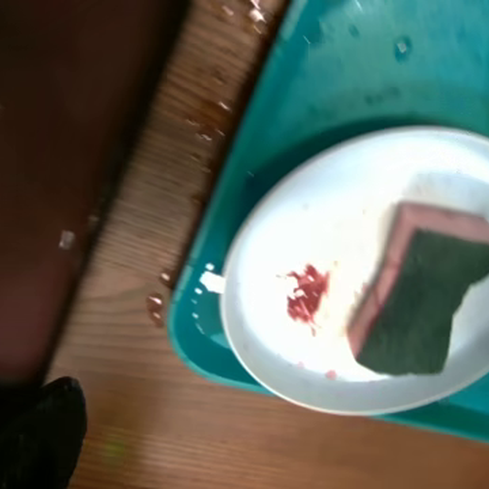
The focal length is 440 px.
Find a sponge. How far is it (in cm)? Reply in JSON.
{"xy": [447, 249], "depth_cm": 21.8}
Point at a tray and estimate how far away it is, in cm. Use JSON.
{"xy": [383, 63], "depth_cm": 19.9}
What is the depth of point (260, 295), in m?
0.252
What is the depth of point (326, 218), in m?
0.233
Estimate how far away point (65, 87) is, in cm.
18.8
